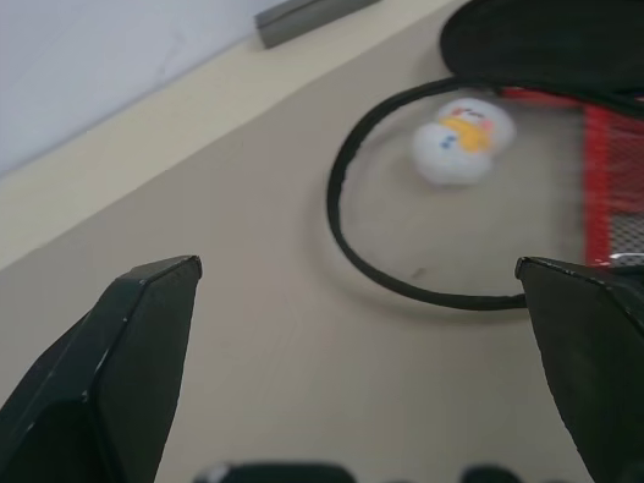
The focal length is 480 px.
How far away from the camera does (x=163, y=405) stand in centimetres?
7.9

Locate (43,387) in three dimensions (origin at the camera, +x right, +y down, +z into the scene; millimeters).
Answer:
(-35, 18, 60)

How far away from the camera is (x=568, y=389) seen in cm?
8.3

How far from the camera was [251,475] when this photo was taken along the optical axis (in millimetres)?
53

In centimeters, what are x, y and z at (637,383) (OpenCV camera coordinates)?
(4.4, 2.0, 6.7)

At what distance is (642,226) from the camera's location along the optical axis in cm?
22.0

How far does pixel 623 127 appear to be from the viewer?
0.836 ft

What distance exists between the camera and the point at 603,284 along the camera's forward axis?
0.077 m

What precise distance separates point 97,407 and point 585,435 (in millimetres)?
74

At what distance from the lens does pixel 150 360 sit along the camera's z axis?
0.243 ft

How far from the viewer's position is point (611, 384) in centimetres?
7.2

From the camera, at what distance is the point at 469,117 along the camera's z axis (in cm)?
27.4

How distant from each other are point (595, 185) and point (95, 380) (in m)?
0.252

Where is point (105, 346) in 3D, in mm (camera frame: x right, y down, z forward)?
(-29, 14, 64)
